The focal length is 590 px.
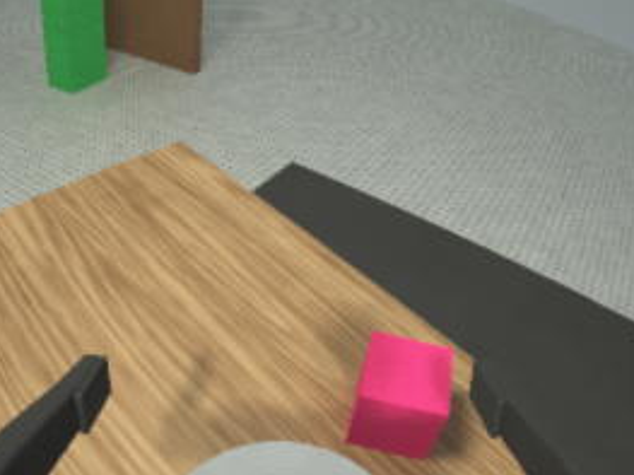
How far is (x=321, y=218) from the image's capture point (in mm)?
451

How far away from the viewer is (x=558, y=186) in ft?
6.523

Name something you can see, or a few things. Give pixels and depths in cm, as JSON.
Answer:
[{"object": "block", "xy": [401, 396], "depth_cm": 27.3}]

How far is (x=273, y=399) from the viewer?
1.033 ft

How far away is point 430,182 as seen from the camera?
1.873 metres

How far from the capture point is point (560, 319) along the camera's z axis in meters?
0.397

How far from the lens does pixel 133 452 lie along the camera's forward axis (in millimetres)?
276

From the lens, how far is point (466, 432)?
31.2cm

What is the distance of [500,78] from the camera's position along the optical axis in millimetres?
2745
